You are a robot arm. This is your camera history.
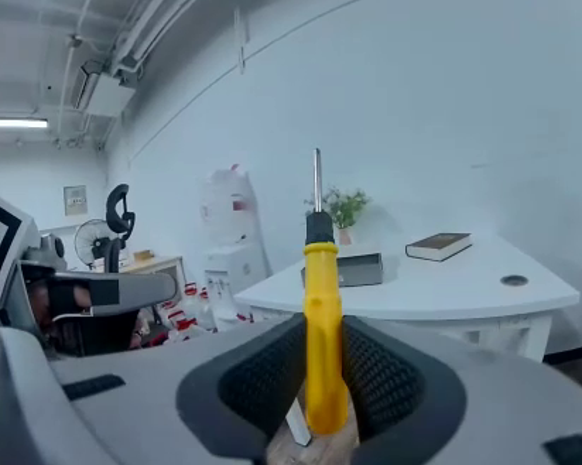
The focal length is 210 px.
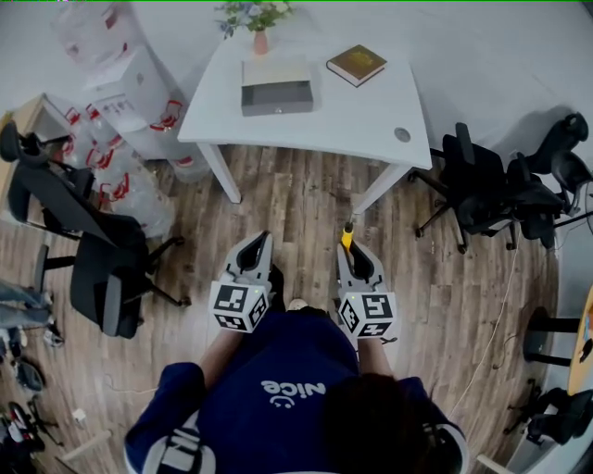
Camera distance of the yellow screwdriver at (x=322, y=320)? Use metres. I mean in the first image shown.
0.11 m.

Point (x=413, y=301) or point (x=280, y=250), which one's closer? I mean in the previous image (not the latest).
Point (x=413, y=301).

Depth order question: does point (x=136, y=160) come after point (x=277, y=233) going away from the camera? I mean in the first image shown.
Yep.

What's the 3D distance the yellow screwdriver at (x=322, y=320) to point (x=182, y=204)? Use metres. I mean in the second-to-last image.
2.22 m.

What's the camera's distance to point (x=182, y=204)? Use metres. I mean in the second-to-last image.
2.02 m.

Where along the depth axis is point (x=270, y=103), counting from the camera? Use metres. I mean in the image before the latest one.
1.25 m.

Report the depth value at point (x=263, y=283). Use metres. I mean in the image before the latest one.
0.81 m.

